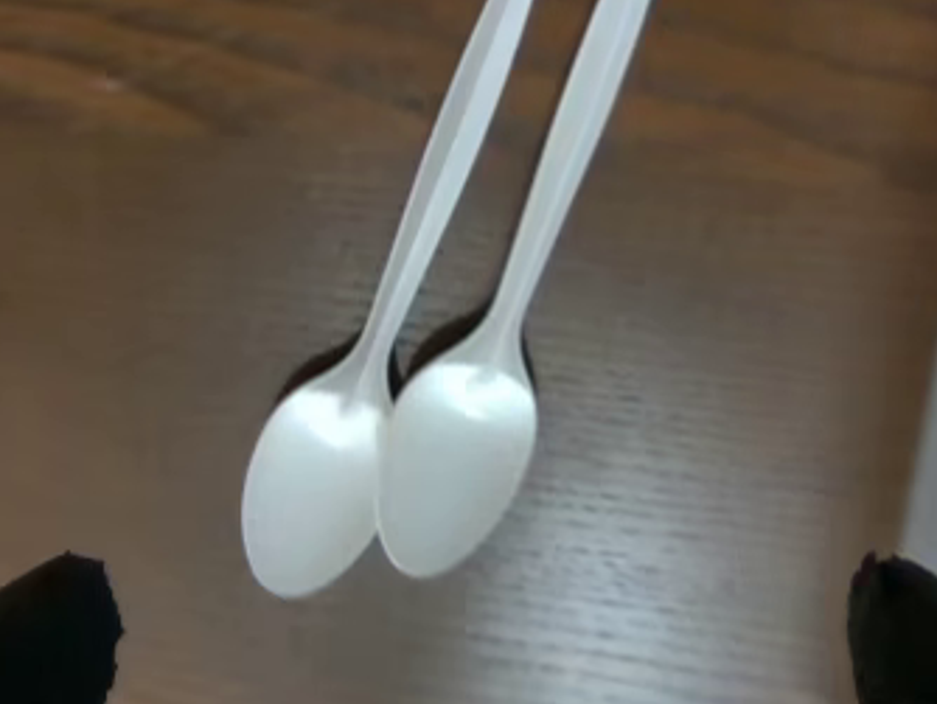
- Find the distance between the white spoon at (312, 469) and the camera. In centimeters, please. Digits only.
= 23.0
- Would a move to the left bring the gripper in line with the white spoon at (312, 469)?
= yes
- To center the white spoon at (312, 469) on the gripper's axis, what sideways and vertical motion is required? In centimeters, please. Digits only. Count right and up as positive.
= -3.9, -7.1
